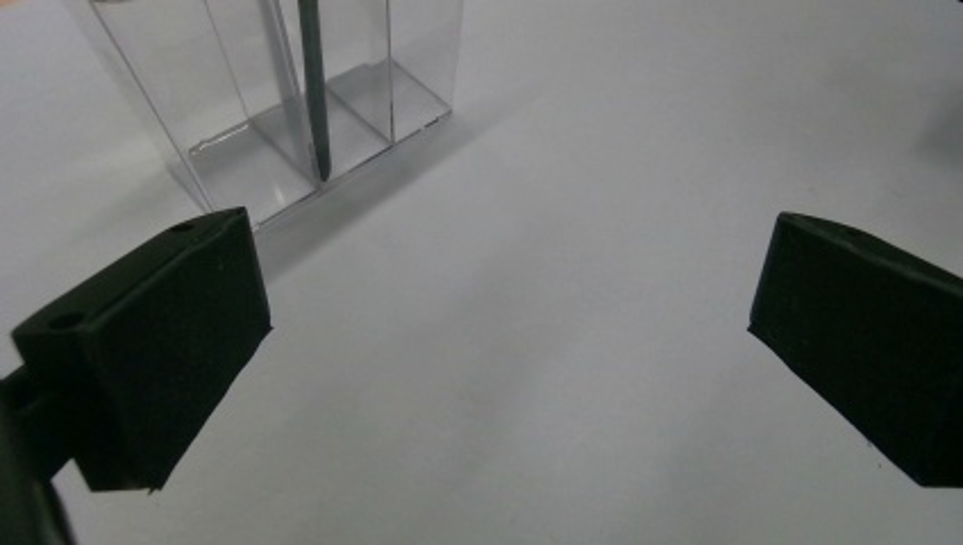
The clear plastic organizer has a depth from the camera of 6.4 in.
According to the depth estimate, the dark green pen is 7.8 in from the camera.
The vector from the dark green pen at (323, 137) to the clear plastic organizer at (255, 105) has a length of 1.4 in.
